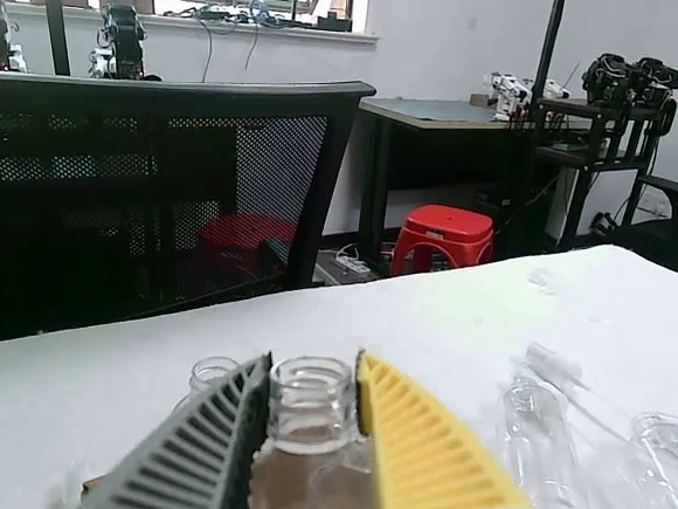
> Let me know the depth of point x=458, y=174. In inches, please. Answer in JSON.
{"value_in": 96.1}
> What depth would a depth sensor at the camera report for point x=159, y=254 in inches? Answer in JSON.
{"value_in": 20.4}
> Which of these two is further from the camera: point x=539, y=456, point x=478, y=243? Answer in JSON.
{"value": "point x=478, y=243"}
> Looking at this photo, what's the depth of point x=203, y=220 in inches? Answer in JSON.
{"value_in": 20.5}
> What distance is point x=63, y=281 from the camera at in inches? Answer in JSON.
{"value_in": 19.3}
